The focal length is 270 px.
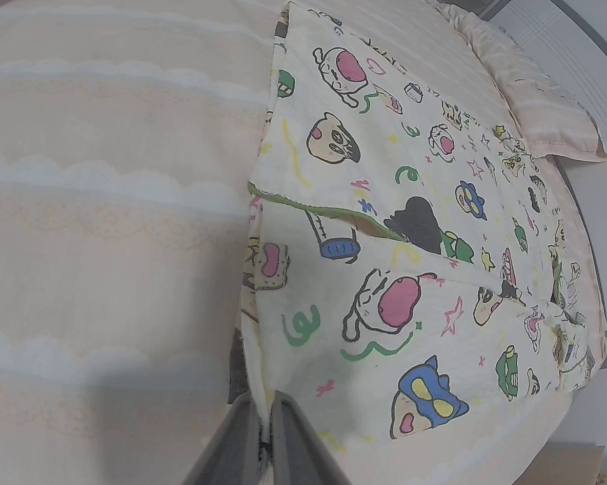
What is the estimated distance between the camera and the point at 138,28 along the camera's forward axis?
0.134 meters

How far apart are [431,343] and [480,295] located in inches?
2.31

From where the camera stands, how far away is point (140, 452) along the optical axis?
0.219 feet

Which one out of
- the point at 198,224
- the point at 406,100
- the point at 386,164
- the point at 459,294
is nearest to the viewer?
the point at 198,224

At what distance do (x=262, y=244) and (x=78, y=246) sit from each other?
0.245ft

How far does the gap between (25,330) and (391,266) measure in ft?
0.519

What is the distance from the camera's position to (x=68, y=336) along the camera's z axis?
69 millimetres

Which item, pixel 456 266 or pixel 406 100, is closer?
pixel 456 266

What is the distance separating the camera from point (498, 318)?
170mm

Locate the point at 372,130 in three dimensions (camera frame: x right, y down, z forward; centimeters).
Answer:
(5.0, -7.9, 18.0)

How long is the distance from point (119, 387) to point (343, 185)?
0.141 metres

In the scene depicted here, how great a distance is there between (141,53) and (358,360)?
210mm

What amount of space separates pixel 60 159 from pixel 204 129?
0.073 metres

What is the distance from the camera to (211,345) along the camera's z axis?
92mm

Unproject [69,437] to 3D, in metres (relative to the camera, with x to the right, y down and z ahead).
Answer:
(-0.080, 0.069, 0.056)

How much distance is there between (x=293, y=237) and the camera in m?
0.111

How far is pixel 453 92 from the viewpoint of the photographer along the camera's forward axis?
355mm

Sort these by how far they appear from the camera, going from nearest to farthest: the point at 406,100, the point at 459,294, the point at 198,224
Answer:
the point at 198,224 < the point at 459,294 < the point at 406,100

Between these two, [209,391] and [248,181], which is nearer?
[209,391]

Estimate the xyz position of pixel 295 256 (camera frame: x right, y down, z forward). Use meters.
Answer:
(-0.003, 0.006, 0.108)

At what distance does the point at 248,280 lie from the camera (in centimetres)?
10.1

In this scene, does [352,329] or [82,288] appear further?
[352,329]

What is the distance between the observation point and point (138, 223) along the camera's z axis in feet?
0.315
